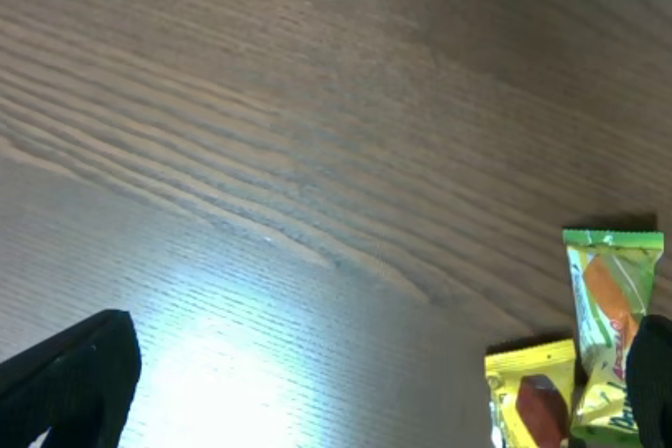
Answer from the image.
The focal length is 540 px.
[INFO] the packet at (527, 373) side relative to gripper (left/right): right
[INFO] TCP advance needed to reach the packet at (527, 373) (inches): 6
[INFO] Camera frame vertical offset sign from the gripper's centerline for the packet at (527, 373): down
